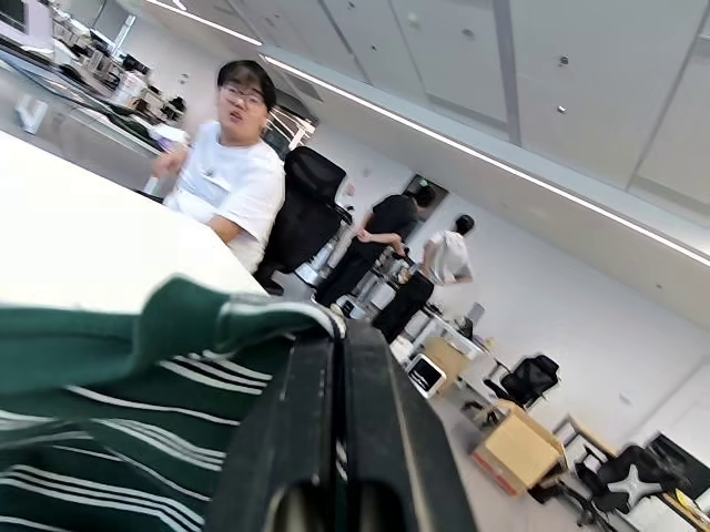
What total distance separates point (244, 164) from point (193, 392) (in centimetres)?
110.8

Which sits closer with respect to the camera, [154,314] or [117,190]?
[154,314]

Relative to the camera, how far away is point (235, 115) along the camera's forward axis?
1.05 meters

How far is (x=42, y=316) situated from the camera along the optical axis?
0.304ft

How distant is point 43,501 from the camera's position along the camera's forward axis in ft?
0.35

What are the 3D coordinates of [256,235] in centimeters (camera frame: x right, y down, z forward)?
(-30.6, -16.6, 108.2)

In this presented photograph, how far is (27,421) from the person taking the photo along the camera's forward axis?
87 mm

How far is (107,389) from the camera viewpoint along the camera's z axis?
0.08 metres

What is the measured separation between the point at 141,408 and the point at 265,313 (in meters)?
0.05

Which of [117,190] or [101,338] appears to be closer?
[101,338]

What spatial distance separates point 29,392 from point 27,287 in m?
0.31

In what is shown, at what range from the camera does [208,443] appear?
9.0 cm

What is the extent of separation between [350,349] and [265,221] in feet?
3.55

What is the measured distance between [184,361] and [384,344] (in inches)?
1.98

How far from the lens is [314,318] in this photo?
0.08m

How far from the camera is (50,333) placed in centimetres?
8.5

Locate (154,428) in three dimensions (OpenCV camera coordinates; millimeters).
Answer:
(-53, 38, 91)

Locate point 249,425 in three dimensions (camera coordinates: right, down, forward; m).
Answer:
(-0.019, 0.026, 0.063)

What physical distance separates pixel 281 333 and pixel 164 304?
0.03 meters

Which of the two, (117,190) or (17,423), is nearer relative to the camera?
(17,423)

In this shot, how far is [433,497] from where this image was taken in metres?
0.05
